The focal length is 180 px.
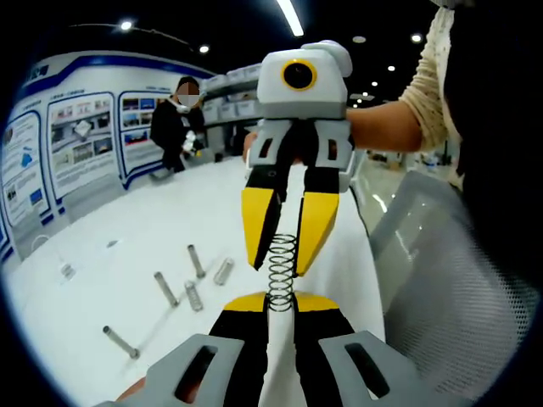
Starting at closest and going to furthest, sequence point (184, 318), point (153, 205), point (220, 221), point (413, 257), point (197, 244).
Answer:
point (184, 318) < point (413, 257) < point (197, 244) < point (220, 221) < point (153, 205)

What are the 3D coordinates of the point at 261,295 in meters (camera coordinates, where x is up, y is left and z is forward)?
(-0.052, 0.008, 0.099)

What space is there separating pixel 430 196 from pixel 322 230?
25.6 centimetres

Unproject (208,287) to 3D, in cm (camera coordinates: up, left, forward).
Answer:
(-11.7, 10.0, 23.6)

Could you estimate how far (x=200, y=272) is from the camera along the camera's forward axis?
0.829ft

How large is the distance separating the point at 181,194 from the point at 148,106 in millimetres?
2133

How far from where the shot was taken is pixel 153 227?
41.3 cm

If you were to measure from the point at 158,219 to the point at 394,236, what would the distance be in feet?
1.971

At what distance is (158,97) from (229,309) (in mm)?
2899

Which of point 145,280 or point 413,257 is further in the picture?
point 145,280

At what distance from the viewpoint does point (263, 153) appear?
0.434 feet

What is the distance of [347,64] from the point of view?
0.374ft

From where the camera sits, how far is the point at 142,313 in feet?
0.562

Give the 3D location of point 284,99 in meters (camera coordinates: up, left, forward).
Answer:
(0.088, -0.007, 0.128)

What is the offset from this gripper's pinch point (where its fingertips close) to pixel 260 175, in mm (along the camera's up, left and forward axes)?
(80, 13, 2)

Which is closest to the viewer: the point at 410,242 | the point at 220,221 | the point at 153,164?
the point at 410,242

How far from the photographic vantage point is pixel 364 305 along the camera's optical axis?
0.188 m

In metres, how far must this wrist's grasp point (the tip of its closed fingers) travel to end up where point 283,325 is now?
0.100

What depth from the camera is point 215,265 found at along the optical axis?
0.282 m

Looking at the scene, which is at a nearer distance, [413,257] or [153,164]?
[413,257]

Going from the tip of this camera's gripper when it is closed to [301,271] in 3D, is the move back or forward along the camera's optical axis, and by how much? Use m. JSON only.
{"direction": "back", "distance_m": 0.031}

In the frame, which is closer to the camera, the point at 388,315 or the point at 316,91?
the point at 316,91

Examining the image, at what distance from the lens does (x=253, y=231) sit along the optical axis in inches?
3.87

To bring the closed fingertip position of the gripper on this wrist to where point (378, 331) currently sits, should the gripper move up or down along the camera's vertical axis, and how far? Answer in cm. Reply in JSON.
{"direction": "down", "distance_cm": 8.6}

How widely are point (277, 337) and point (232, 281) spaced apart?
0.114 metres

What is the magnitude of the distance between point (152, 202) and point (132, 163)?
5.731ft

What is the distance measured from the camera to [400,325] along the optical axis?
0.153 m
